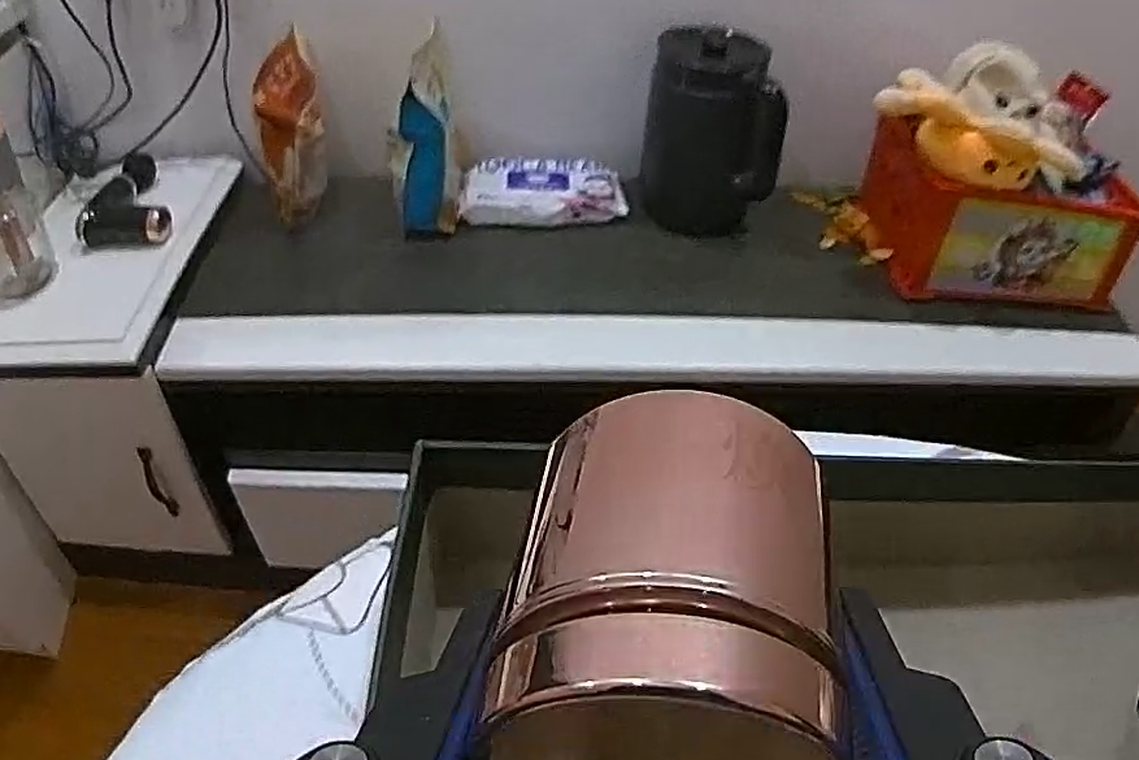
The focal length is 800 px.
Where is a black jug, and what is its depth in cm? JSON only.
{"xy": [720, 113], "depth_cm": 82.2}
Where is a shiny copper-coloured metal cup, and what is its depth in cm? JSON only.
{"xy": [663, 717], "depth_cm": 7.9}
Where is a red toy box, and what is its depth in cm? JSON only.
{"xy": [957, 242], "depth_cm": 86.7}
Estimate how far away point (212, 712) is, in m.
0.202
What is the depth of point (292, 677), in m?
0.215
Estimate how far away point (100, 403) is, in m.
0.704
